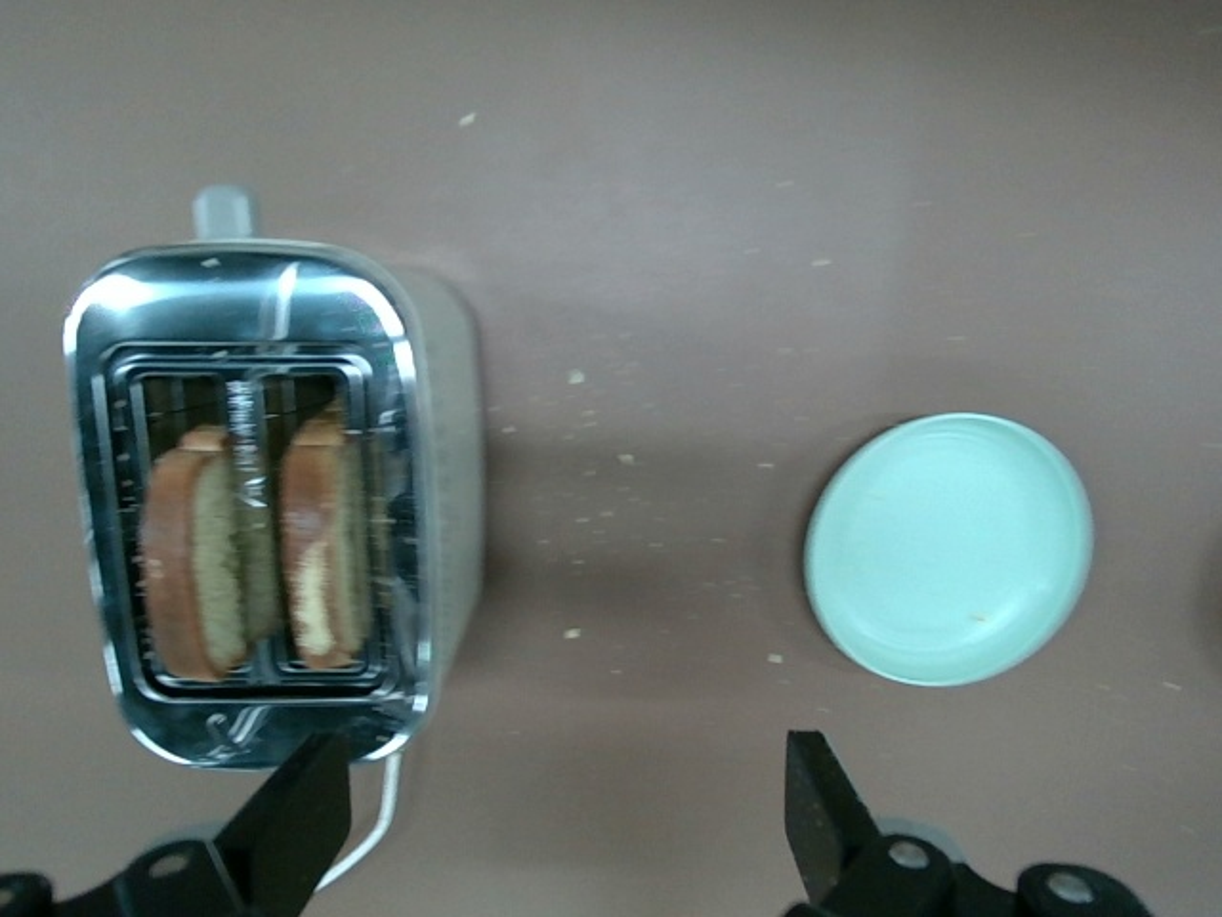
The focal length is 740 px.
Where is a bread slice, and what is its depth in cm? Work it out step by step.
Position in the image: (188, 526)
Opposite edges: (180, 442), (201, 678)
Size in the image = sqrt((201 - 180)^2 + (678 - 442)^2) = 237 px
Actual size ≈ 9.9 cm
Depth = focal length * actual size / size in the image = 740 * 9.9 / 237 = 30.9 cm
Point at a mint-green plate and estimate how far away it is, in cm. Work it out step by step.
Position in the image: (948, 539)
Opposite edges: (806, 549), (1091, 549)
Size in the image = 1091 - 806 = 285 px
Actual size ≈ 20.5 cm
Depth = focal length * actual size / size in the image = 740 * 20.5 / 285 = 53.2 cm
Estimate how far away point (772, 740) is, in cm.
56.2
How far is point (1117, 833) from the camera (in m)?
0.59
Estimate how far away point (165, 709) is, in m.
0.34
